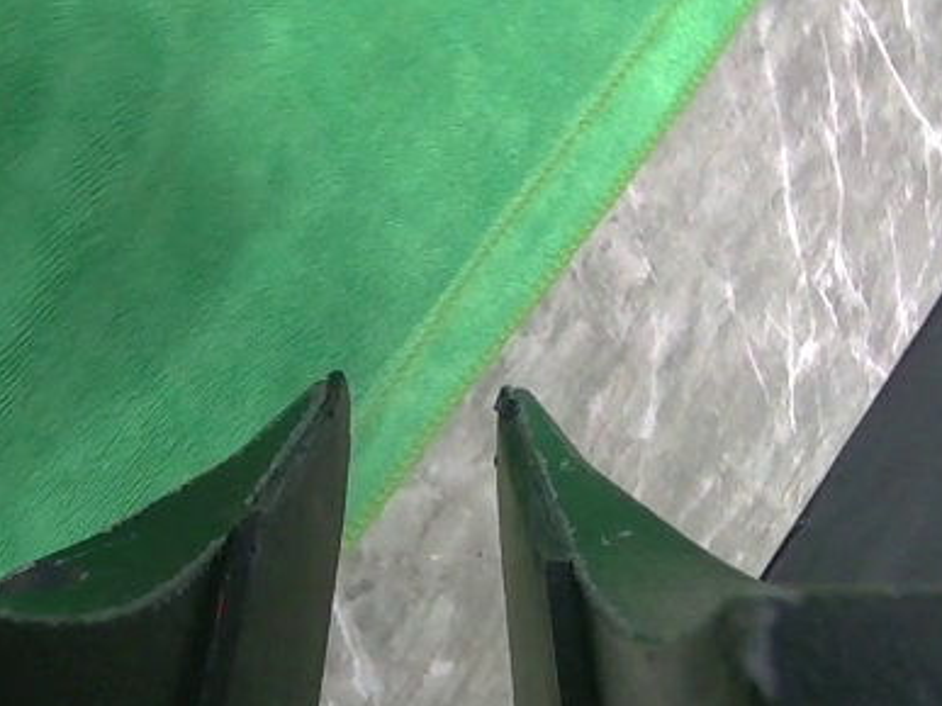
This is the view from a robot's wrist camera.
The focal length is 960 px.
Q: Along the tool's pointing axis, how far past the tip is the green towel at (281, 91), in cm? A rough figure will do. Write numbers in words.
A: Nine centimetres
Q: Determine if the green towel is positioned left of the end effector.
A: Yes
